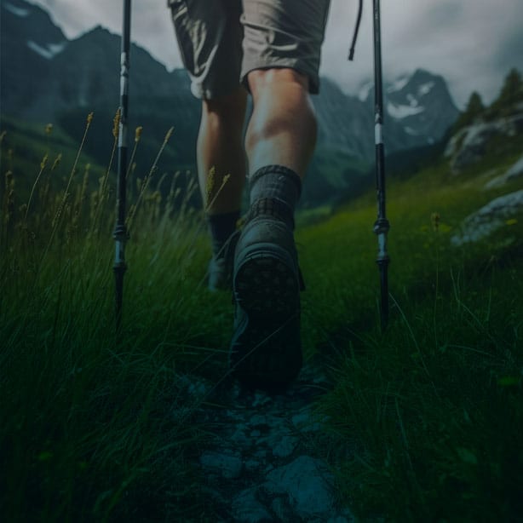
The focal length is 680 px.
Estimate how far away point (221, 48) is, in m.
1.446
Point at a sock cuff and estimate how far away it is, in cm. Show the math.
Pixel: (277, 172)
Edge pixels: (254, 172), (301, 179)
Apparent size = sqrt((301 - 254)**2 + (179 - 172)**2) = 48 px
Physical size ~ 8.0 cm
Depth = focal length * physical size / apparent size = 680 * 8.0 / 48 = 113.3 cm
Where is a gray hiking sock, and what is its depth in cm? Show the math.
Pixel: (274, 193)
Edge pixels: (271, 165), (290, 228)
Apparent size = sqrt((290 - 271)**2 + (228 - 165)**2) = 66 px
Physical size ~ 11.1 cm
Depth = focal length * physical size / apparent size = 680 * 11.1 / 66 = 114.4 cm
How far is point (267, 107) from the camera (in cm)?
117.2
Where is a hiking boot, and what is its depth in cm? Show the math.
Pixel: (267, 306)
Edge pixels: (265, 215), (267, 386)
Apparent size = sqrt((267 - 265)**2 + (386 - 215)**2) = 171 px
Physical size ~ 27.2 cm
Depth = focal length * physical size / apparent size = 680 * 27.2 / 171 = 108.2 cm
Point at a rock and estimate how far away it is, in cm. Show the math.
Pixel: (222, 464)
Edge pixels: (200, 457), (241, 469)
Apparent size = sqrt((241 - 200)**2 + (469 - 457)**2) = 43 px
Physical size ~ 5.9 cm
Depth = focal length * physical size / apparent size = 680 * 5.9 / 43 = 93.3 cm
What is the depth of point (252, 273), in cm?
105.5
